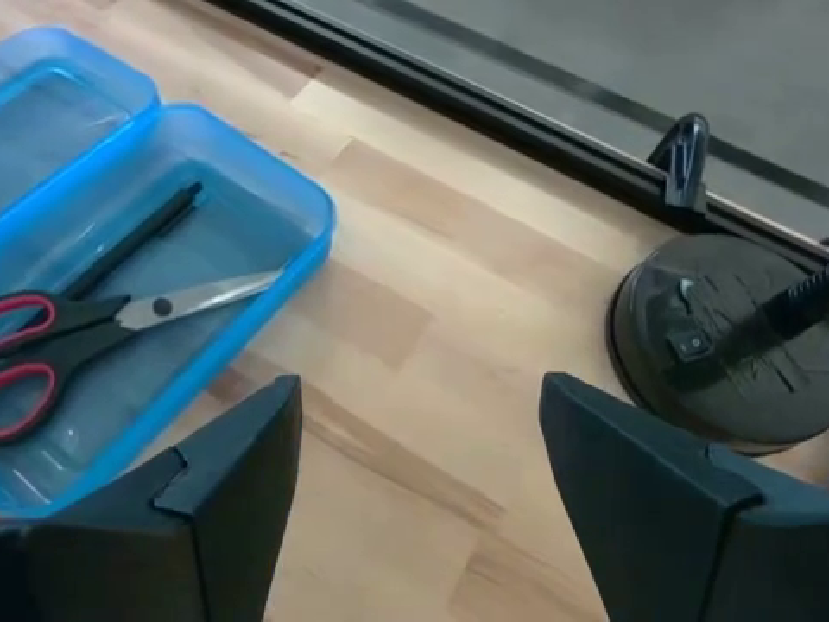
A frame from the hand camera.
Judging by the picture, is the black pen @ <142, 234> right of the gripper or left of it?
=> Left
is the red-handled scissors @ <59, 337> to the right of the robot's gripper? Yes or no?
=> No
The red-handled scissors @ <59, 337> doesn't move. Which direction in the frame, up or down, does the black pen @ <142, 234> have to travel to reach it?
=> Down
